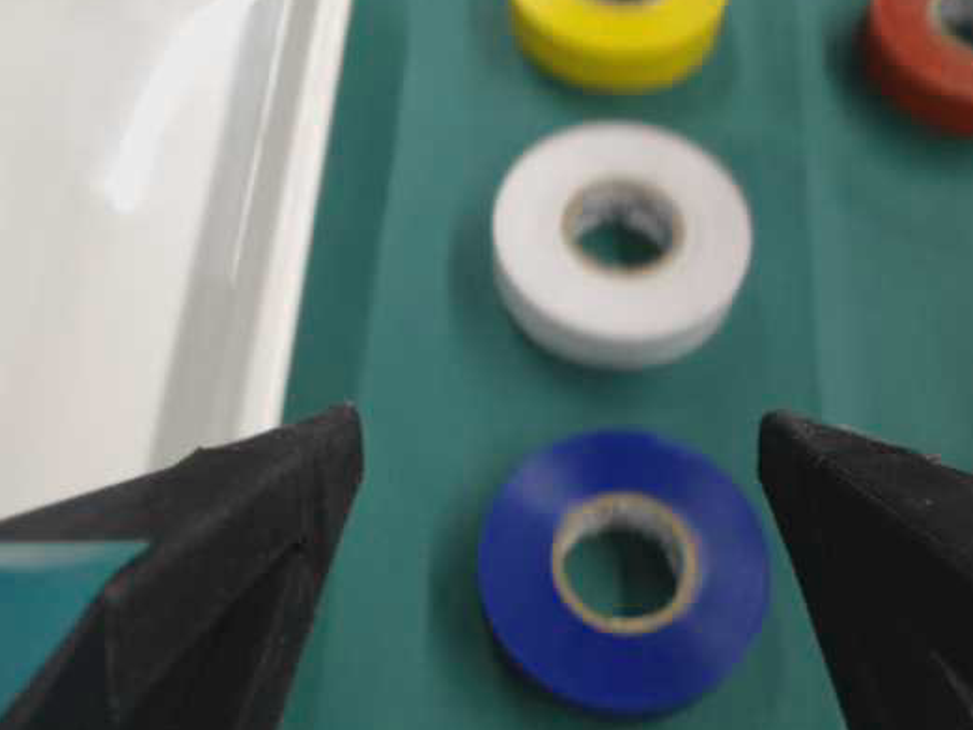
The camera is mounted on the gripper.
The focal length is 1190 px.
> Looking at the picture, what's the actual width of the blue tape roll at (650, 663)? Use centimetres. Write numbers in words.
Seven centimetres
> At what distance from the camera does the blue tape roll at (650, 663) appear? Use centimetres. Write numbers in words.
Twenty-nine centimetres
